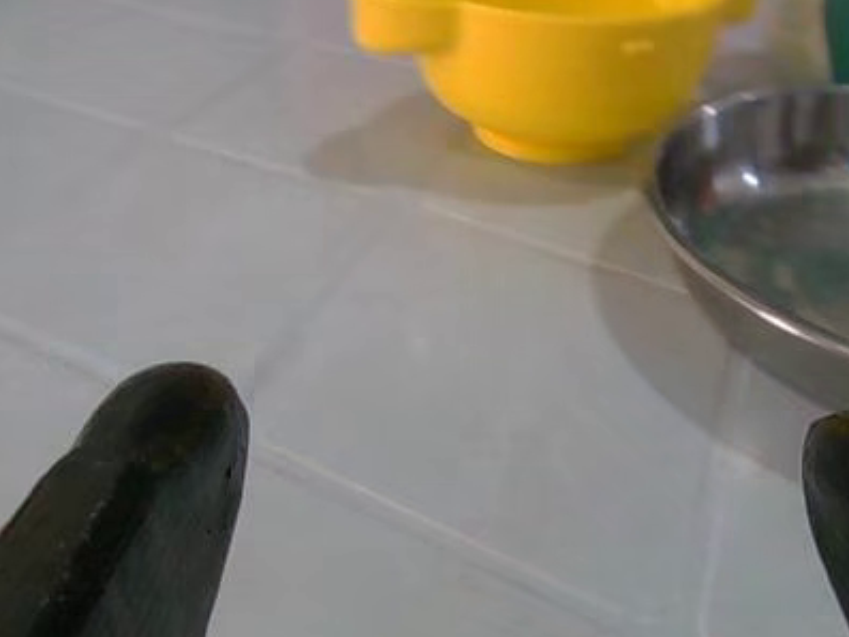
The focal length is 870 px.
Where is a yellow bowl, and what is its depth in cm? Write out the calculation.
Location: (567, 43)
Opposite edges: (364, 48), (711, 48)
Span in pixels = 711 − 364 = 347 px
Real span ≈ 10.8 cm
Depth = focal length × real span ÷ span in pixels = 870 × 10.8 ÷ 347 = 27.1 cm
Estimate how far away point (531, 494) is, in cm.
18.8
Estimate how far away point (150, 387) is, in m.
0.091
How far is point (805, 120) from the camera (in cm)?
28.2
